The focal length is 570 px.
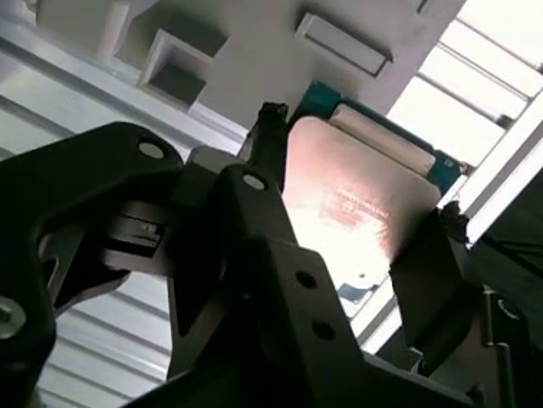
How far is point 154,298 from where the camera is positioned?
0.475 metres

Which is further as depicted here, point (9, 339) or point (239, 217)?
point (239, 217)

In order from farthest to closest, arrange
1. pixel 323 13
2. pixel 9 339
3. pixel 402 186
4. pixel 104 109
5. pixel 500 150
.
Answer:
pixel 104 109
pixel 500 150
pixel 323 13
pixel 402 186
pixel 9 339

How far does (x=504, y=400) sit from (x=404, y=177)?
0.226 feet

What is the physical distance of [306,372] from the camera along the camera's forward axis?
68 mm

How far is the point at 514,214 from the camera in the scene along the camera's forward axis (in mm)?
1308

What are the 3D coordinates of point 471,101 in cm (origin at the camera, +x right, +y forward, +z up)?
(12.7, 35.4, 6.5)

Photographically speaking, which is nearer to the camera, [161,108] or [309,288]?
[309,288]

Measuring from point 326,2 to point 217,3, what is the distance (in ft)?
0.209

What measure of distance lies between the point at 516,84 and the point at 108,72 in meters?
0.258

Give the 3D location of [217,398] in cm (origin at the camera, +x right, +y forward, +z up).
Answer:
(-0.7, 7.1, -2.4)

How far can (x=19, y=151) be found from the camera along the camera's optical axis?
1.378ft

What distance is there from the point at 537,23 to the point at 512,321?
0.272 metres

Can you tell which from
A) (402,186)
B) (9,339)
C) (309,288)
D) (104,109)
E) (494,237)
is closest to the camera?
(9,339)

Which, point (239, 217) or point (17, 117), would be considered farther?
point (17, 117)

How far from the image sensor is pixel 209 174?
0.115m

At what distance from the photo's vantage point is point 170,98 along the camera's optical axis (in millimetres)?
333

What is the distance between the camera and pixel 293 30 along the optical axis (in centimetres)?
34.1

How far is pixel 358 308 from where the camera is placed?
45.0 centimetres

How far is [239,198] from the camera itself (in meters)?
0.101

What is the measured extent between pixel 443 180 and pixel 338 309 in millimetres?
72

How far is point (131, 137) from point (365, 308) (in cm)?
36.9

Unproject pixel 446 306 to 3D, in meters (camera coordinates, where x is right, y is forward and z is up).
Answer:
(0.040, 0.126, -0.023)
